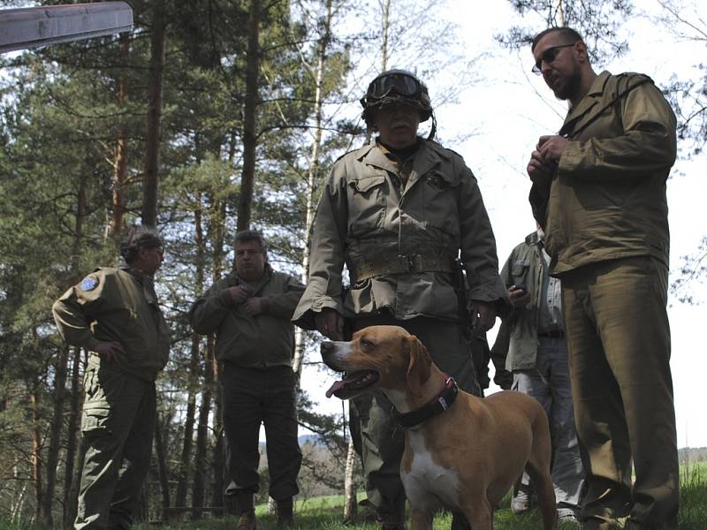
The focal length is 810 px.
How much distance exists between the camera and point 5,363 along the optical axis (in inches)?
843

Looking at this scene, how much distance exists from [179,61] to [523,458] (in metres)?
14.6

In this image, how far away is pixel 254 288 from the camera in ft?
24.3

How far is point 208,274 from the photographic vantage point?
2245 centimetres

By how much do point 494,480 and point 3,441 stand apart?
82.8ft

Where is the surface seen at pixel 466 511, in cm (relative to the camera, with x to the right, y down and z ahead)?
(52, 115, 377)

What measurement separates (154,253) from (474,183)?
3311 millimetres

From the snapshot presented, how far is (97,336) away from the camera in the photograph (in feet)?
21.4

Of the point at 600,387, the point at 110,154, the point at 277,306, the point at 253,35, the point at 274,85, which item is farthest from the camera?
the point at 110,154

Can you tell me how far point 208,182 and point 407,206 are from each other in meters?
17.6

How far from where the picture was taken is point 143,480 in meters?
6.78

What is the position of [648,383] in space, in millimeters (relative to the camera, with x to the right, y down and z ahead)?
(1399, 564, 3850)

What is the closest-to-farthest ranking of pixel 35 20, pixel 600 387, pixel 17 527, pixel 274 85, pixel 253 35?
pixel 35 20, pixel 600 387, pixel 17 527, pixel 253 35, pixel 274 85

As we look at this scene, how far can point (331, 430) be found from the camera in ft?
69.4

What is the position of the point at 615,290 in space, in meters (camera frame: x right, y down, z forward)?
(1.27, 0.12, 3.94)

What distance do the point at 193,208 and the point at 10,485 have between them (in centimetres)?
2379

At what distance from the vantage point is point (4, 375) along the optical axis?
21.5 meters

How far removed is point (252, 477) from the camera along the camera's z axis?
6996 mm

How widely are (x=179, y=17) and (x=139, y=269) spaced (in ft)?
22.9

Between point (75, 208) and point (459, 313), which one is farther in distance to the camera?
point (75, 208)

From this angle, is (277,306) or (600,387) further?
(277,306)

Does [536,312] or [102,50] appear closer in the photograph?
[536,312]

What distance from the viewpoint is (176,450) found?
30.6 m
